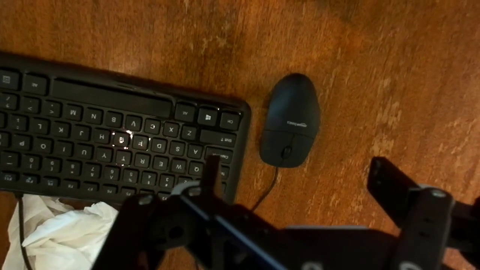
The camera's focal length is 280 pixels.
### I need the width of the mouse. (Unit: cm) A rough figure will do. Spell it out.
six centimetres

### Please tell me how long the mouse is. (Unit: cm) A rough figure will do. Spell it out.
ten centimetres

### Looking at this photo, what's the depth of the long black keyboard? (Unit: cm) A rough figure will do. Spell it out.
twenty-eight centimetres

